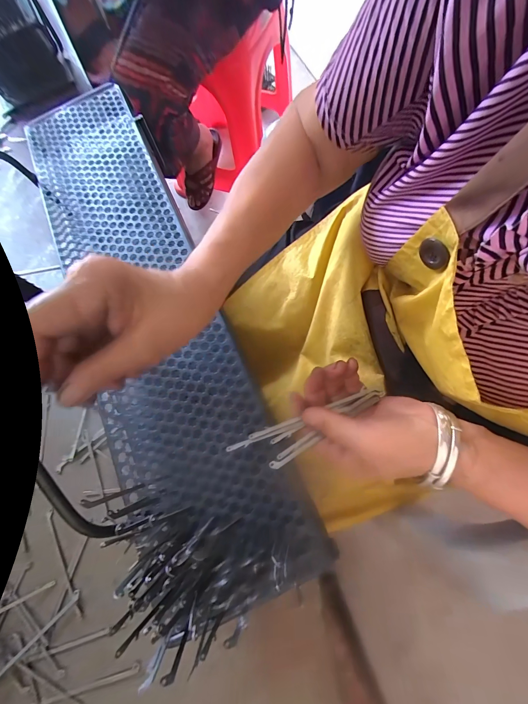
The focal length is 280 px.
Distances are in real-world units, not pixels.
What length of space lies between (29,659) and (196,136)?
35.16 inches

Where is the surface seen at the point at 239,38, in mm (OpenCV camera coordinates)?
(-50, -654, 585)

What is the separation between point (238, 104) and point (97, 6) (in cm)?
34.8

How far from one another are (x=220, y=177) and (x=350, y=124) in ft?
2.623

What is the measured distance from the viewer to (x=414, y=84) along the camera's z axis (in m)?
0.176

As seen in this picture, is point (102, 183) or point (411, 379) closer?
point (411, 379)

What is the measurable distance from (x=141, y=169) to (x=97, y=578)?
0.453m

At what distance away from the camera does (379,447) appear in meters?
0.198

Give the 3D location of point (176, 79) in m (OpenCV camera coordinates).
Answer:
(-0.152, -0.470, 0.485)

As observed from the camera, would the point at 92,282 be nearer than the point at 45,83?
Yes

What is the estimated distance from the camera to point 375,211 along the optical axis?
0.813 ft

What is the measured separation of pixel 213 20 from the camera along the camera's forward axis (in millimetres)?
507

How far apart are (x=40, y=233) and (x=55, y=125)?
0.454ft

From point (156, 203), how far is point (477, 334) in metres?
0.342

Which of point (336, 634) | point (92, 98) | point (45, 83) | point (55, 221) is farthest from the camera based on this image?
point (45, 83)

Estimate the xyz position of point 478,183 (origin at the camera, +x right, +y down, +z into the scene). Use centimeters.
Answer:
(12.4, -9.7, 16.1)

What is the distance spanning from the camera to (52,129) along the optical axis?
35.3cm

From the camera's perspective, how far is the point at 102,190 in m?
0.326

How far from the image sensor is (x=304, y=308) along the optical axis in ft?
1.253

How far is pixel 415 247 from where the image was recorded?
0.221 m

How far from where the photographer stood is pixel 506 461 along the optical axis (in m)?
0.196

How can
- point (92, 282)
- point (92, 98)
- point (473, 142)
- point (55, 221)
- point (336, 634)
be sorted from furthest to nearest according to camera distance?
point (92, 98) > point (55, 221) > point (336, 634) > point (473, 142) > point (92, 282)

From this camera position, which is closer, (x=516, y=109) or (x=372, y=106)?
(x=516, y=109)
